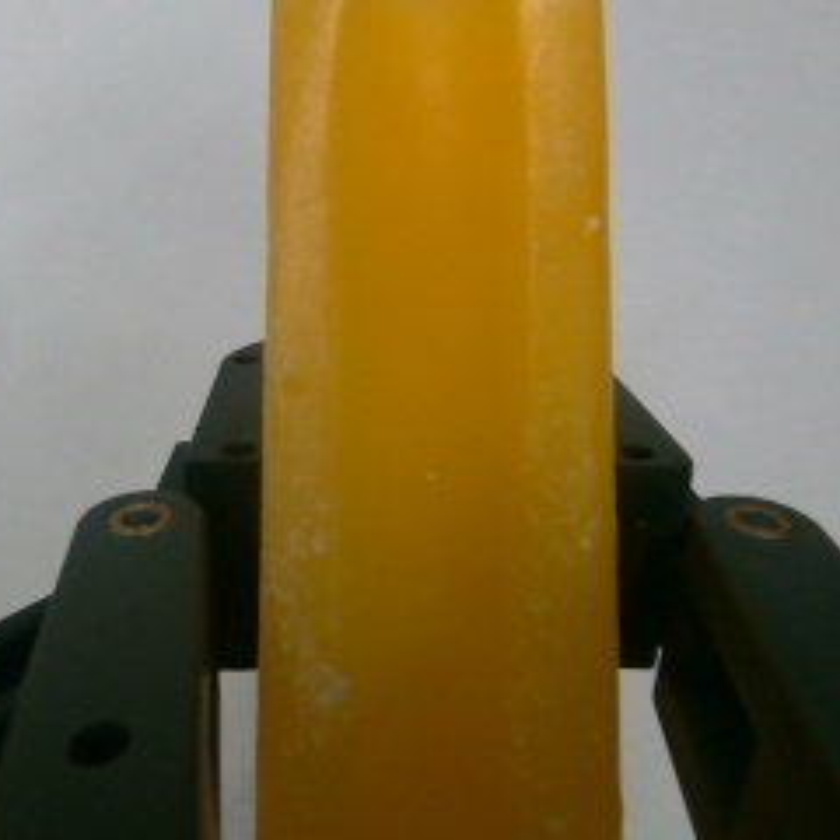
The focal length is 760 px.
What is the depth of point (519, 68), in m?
0.076
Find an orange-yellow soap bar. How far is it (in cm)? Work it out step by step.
Location: (435, 586)
Edge pixels: (267, 420), (610, 420)
Span in pixels = 610 - 267 = 343 px
True span ≈ 3.4 cm
Distance = focal length * true span / span in pixels = 760 * 3.4 / 343 = 7.5 cm
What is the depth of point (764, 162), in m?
0.234
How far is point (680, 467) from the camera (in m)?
0.082
